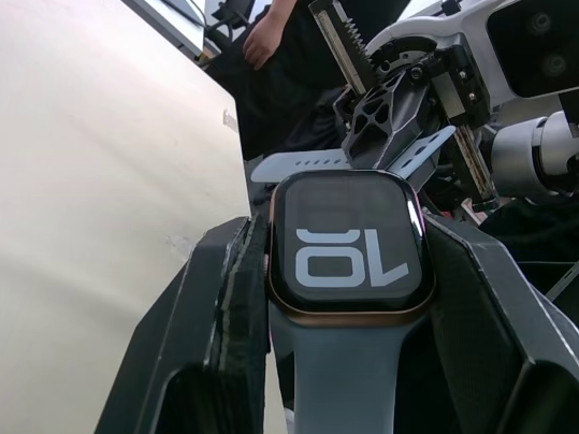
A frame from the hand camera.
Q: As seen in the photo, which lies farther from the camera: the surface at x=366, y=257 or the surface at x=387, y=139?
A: Seen from the camera, of the surface at x=366, y=257 and the surface at x=387, y=139 the further one is the surface at x=387, y=139.
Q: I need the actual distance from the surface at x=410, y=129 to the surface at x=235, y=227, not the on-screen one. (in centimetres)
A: Between the surface at x=410, y=129 and the surface at x=235, y=227, the distance is 8.3 cm.
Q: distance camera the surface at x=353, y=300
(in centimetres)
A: By my estimate, the surface at x=353, y=300 is 8.1 cm from the camera.
